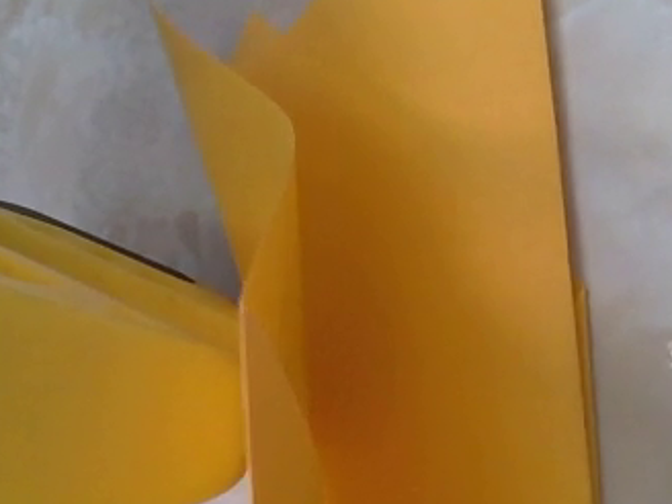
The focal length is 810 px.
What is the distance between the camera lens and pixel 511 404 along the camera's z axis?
0.094 meters

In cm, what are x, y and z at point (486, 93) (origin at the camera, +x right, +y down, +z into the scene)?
(1.9, -2.0, 10.7)

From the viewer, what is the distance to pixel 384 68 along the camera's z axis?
0.402 feet

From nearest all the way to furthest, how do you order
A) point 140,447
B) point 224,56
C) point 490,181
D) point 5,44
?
1. point 140,447
2. point 490,181
3. point 224,56
4. point 5,44

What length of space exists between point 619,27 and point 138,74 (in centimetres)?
13.2

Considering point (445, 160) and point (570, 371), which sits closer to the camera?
point (570, 371)

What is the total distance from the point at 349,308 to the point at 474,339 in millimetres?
23

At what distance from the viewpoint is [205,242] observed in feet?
0.525

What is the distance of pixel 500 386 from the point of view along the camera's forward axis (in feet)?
0.313

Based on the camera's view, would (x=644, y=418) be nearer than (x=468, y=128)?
Yes

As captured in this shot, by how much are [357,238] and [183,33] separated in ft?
0.278

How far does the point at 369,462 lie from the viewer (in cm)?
10.8

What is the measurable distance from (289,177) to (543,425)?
59mm

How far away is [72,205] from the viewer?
8.63 inches

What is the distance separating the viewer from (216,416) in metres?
0.085

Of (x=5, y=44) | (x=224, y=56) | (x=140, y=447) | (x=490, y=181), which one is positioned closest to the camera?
(x=140, y=447)

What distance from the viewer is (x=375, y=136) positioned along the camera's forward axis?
0.397 ft

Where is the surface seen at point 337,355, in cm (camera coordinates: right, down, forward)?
(0.0, 1.5, 11.7)

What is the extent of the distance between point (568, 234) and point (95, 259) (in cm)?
6.5

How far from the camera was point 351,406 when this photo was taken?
113 millimetres

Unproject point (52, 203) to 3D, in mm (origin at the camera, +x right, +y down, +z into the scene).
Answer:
(-82, -14, 233)

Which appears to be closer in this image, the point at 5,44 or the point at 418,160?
the point at 418,160

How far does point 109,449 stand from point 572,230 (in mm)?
57
